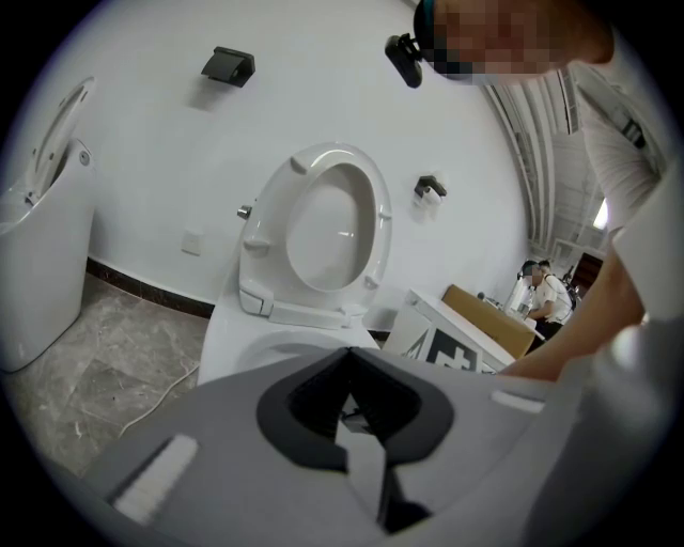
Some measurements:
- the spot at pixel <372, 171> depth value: 385 mm
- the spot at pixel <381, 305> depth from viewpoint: 1033 mm
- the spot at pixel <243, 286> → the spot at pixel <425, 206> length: 997 mm
